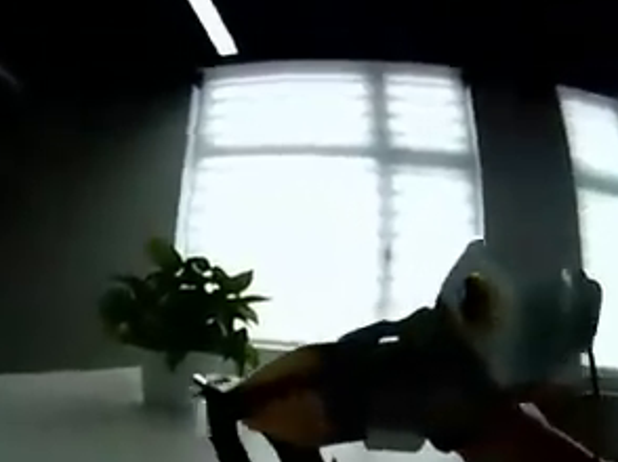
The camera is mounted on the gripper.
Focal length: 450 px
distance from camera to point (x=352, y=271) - 91.5 inches
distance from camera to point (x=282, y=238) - 95.0 inches
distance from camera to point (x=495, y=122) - 94.5 inches
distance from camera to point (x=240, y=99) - 104.9 inches
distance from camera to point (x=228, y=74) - 105.8 inches
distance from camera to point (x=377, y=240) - 92.7 inches
